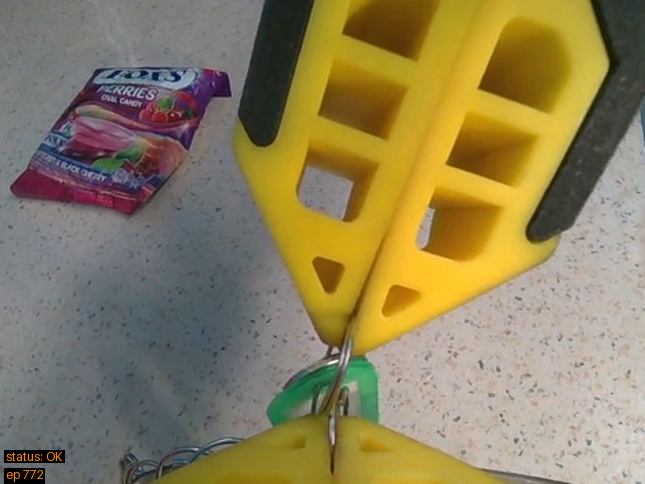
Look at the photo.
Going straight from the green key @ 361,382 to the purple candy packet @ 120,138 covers 37 centimeters.
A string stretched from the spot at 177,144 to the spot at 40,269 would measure 14 centimeters.
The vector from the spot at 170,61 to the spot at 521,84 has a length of 50 centimeters.
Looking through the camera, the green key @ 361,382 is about 10 centimeters away.
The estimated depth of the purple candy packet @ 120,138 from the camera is 42 centimeters.
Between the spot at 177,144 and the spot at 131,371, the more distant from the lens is the spot at 177,144.
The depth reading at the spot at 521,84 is 8 centimeters.
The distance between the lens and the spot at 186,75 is 45 centimeters.
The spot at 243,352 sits 32 centimeters from the camera.
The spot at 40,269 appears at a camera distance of 38 centimeters.
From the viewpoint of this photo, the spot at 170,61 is 52 centimeters away.
